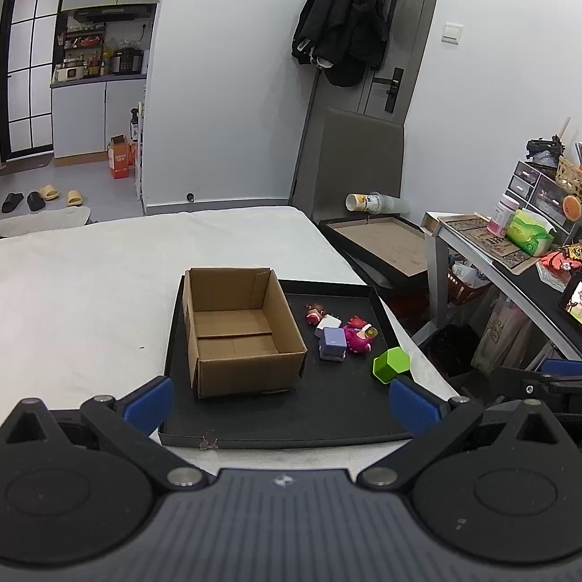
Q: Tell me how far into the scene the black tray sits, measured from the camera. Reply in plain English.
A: Along the camera's viewing axis, the black tray is 0.486 m out.
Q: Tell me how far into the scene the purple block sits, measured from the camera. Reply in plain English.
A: Along the camera's viewing axis, the purple block is 0.564 m out.
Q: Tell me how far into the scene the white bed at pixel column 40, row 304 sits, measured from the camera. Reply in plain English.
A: Along the camera's viewing axis, the white bed is 0.554 m out.
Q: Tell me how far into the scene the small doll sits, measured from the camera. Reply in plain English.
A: Along the camera's viewing axis, the small doll is 0.639 m out.
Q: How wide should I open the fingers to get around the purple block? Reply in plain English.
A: Measured across, the purple block comes to 0.048 m.
